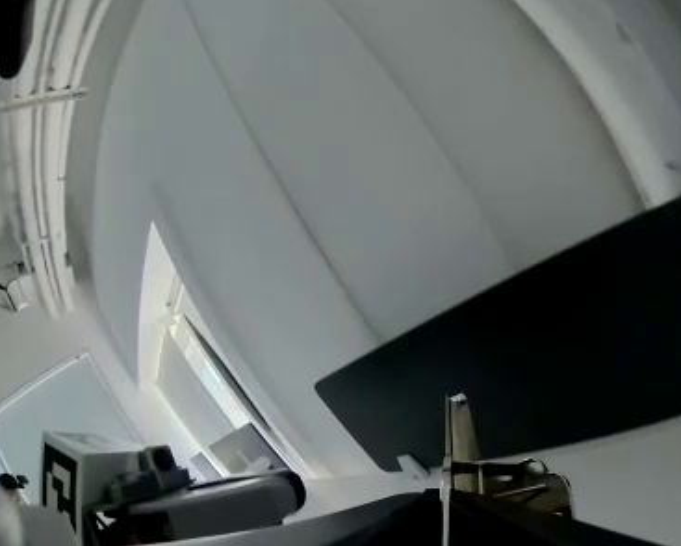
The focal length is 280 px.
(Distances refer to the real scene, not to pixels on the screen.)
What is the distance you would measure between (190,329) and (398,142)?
1597mm

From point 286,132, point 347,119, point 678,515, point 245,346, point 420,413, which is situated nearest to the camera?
point 678,515

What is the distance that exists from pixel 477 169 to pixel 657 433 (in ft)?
1.404

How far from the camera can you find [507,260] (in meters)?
0.363

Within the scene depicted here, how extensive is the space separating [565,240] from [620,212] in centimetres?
8.5

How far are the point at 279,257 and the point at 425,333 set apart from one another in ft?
1.364

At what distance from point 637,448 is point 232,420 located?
1.907 meters

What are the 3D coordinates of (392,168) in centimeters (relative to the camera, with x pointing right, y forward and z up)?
(7.4, 45.4, 16.8)

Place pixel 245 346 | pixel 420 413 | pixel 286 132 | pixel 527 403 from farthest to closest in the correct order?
pixel 245 346 → pixel 286 132 → pixel 420 413 → pixel 527 403

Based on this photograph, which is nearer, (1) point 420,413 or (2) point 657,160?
(2) point 657,160

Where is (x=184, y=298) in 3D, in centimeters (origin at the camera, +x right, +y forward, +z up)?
(-82.5, 152.4, -9.6)

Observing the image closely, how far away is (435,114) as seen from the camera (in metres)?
0.396

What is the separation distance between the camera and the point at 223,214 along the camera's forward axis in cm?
75.1

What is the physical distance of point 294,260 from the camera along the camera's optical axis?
24.73 inches

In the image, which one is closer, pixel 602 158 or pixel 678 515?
pixel 678 515

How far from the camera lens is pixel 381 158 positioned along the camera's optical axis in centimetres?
46.2

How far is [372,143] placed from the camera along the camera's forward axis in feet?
1.537

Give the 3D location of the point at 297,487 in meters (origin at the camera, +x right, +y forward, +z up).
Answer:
(-0.033, 0.135, -0.116)

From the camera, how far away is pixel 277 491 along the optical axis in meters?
0.129

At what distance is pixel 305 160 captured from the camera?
0.559 meters

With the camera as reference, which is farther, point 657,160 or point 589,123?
point 589,123

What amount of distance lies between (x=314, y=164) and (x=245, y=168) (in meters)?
0.205

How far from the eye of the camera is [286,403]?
787 millimetres
